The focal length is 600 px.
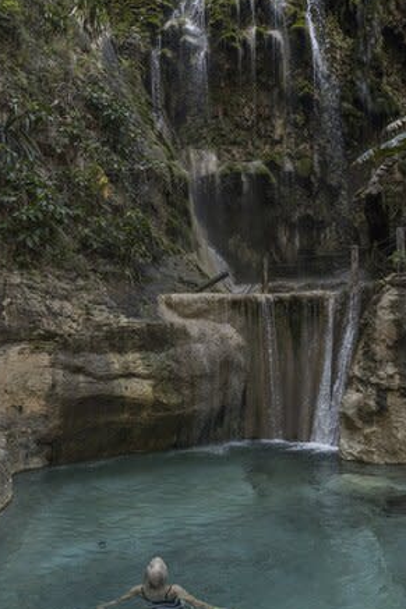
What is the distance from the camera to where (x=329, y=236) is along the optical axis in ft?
63.2

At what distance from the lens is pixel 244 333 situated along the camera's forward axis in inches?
446

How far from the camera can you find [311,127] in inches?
753

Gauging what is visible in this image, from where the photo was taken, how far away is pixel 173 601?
15.3 feet

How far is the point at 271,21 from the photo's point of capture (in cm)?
1918

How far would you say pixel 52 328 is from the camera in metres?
9.13

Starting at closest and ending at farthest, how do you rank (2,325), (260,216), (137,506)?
(137,506) → (2,325) → (260,216)

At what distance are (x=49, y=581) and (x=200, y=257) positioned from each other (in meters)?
10.2

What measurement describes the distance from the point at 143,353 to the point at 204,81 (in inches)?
472

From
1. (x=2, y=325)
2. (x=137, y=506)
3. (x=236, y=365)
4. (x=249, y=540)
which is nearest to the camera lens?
(x=249, y=540)

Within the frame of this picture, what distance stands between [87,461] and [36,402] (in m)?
1.34

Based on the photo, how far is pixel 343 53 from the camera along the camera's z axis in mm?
19486

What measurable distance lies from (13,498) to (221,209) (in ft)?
39.2

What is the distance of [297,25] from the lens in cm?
1894

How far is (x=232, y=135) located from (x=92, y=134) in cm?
774

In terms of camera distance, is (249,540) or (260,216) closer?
(249,540)

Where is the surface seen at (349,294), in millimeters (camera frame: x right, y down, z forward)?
(2671, -178, 10895)

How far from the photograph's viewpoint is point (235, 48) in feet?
60.5

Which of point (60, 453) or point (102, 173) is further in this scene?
point (102, 173)

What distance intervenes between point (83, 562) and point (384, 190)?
12.8 m

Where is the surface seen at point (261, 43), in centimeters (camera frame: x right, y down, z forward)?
(182, -810, 1872)

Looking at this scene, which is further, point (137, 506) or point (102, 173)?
point (102, 173)

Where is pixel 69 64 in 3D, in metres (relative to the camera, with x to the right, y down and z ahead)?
(-2.81, -5.04, 12.78)
